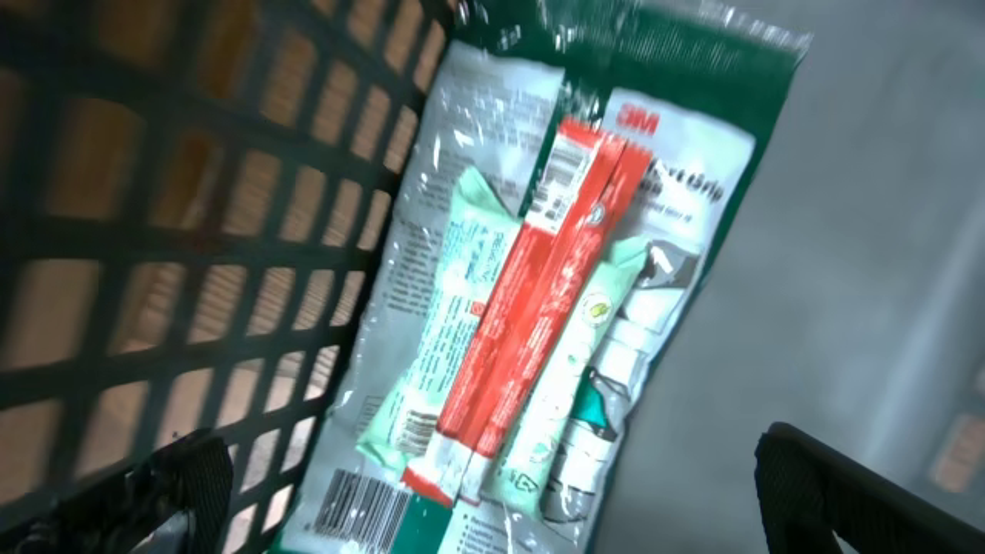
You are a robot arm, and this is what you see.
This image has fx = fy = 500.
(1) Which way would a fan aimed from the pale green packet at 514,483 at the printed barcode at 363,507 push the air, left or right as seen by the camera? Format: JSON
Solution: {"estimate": "left"}
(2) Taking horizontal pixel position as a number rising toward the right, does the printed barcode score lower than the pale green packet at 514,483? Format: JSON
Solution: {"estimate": "yes"}
